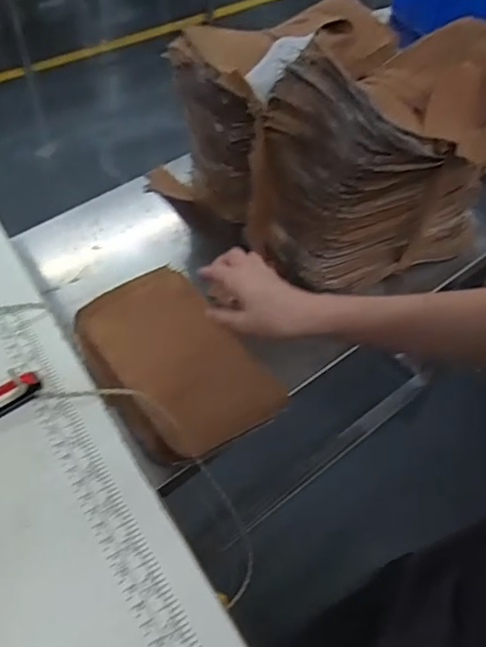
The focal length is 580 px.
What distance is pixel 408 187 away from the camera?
0.717 metres

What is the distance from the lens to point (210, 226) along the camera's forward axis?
0.861 meters

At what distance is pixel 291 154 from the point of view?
2.242 ft

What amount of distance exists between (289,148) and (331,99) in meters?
0.078

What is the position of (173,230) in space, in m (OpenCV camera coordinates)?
(-0.105, -0.136, 0.864)

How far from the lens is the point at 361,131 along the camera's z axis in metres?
0.617

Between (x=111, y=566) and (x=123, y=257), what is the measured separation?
0.591 m

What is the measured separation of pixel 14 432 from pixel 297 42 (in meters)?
0.616

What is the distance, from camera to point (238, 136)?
76.3cm

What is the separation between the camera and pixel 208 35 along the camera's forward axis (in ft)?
2.660

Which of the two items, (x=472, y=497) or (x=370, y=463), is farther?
(x=370, y=463)

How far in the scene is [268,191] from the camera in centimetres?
74.1

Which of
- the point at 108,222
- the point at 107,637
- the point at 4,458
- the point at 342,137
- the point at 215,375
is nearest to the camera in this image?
the point at 107,637

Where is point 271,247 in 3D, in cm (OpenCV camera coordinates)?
(3.7, -10.5, 83.3)

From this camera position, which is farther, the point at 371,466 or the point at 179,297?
the point at 371,466

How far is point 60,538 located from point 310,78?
0.537 meters

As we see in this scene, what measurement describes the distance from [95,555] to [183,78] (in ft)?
2.061

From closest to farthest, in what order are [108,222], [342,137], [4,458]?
[4,458] → [342,137] → [108,222]

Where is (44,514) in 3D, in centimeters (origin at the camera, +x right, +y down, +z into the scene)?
(-11.1, 10.7, 30.7)

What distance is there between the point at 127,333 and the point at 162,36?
2.337 m

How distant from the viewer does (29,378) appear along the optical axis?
1.166 feet

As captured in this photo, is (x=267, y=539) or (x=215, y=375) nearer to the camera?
(x=215, y=375)

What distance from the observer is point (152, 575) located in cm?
28.9
